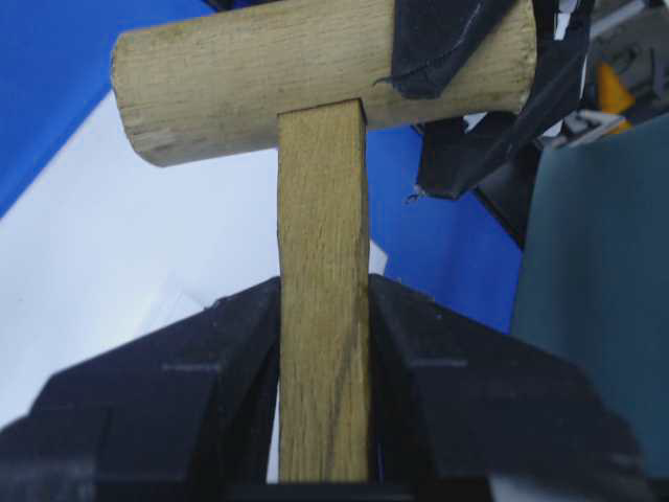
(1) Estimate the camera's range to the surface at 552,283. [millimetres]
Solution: Approx. 467mm
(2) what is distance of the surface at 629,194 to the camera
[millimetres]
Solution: Approx. 462mm
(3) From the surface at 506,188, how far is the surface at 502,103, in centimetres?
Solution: Approx. 51.0cm
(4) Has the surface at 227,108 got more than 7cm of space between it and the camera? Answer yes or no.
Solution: Yes
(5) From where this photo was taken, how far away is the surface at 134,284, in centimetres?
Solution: Approx. 35.3cm
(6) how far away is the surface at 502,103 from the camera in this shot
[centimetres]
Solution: Approx. 13.9cm
